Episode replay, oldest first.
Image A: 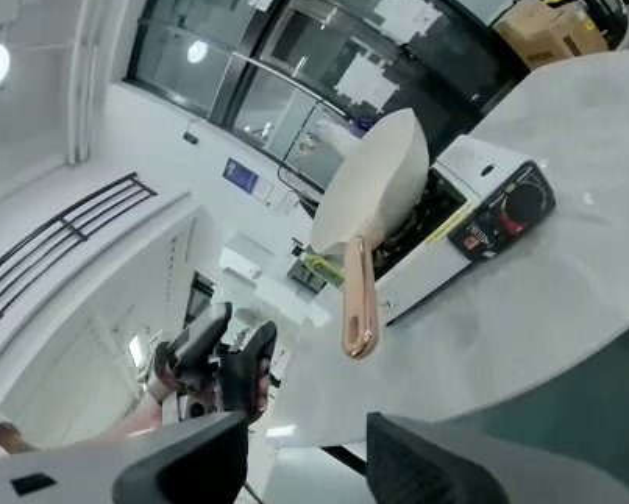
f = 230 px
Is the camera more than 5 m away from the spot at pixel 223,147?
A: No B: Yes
A
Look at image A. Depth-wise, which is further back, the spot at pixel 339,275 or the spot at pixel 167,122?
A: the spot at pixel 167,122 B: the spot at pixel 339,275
A
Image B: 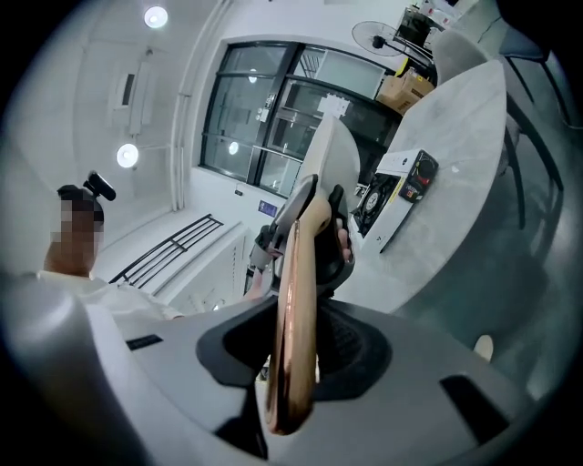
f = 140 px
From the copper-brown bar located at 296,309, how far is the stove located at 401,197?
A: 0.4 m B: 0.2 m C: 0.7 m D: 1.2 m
A
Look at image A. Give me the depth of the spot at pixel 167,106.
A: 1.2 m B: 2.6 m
B
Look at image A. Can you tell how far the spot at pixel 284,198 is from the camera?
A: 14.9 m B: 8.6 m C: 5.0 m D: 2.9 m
D
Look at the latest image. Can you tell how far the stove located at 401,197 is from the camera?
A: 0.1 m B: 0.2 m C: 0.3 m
C
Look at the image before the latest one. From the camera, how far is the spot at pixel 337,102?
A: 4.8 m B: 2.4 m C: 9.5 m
B
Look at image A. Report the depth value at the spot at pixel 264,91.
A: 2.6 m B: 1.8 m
A
